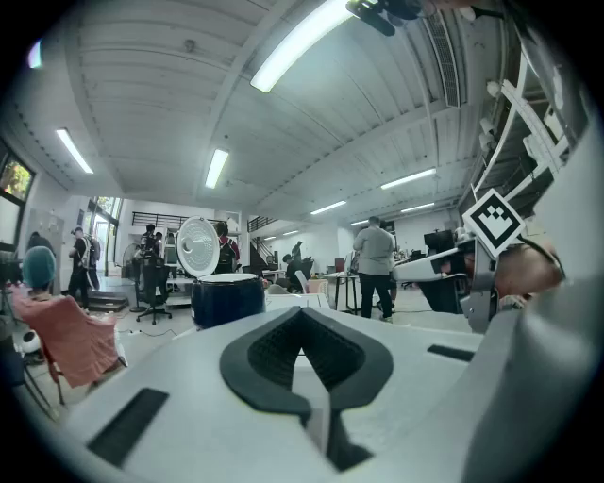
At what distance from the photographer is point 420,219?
15.391 feet

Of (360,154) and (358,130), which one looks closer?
(358,130)

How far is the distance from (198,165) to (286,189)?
2039mm

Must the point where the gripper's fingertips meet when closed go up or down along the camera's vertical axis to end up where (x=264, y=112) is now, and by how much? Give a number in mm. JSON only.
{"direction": "up", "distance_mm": 1668}

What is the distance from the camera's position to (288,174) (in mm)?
2970

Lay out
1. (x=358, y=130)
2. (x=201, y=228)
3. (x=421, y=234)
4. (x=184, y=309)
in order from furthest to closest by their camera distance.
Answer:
(x=421, y=234), (x=184, y=309), (x=358, y=130), (x=201, y=228)

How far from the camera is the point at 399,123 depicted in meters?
1.42

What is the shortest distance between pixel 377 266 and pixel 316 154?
2150mm

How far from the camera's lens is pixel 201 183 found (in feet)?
8.71

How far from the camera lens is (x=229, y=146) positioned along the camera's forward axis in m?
1.94

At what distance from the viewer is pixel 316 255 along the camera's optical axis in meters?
5.51

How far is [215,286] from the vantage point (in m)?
0.40

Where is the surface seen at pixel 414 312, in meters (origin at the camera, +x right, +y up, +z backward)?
(2.042, -1.332, -1.959)

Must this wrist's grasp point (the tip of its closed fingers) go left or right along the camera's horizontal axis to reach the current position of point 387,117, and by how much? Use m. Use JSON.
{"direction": "right", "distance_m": 1.220}

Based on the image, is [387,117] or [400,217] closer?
[387,117]

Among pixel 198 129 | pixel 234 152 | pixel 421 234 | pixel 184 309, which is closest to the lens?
pixel 198 129

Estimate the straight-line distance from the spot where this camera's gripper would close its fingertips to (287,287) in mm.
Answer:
3669

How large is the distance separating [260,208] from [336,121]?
3.50m

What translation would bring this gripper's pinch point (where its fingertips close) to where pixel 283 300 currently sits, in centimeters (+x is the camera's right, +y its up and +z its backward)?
(-12.5, -38.4, -83.6)

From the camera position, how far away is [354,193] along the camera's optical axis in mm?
3913

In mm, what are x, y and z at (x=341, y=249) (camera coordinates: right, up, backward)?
(1585, -435, -5380)

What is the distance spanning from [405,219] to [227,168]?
6.18 m

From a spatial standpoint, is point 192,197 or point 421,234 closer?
point 192,197

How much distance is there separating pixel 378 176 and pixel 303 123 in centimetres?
228.9

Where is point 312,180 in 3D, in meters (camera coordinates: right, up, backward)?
(0.290, 1.341, -3.149)

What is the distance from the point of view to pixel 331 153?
2.33 metres

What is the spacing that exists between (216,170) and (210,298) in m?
2.33
